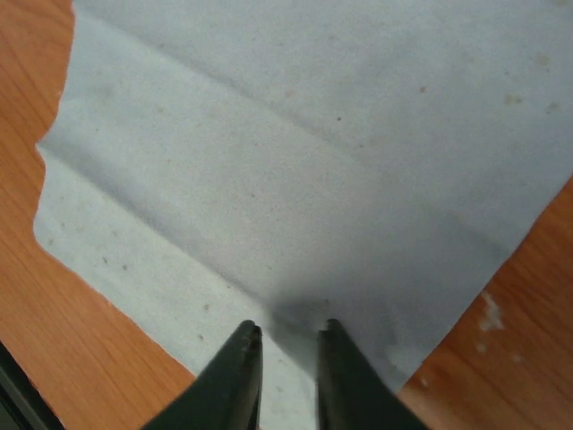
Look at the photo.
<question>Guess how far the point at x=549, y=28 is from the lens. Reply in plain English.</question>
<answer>The distance between the camera and the point at x=549, y=28 comes out to 6.6 centimeters.</answer>
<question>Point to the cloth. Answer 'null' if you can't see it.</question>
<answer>x=295, y=161</answer>
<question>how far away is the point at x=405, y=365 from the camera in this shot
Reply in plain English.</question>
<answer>The distance between the camera and the point at x=405, y=365 comes out to 8.9 centimeters.</answer>
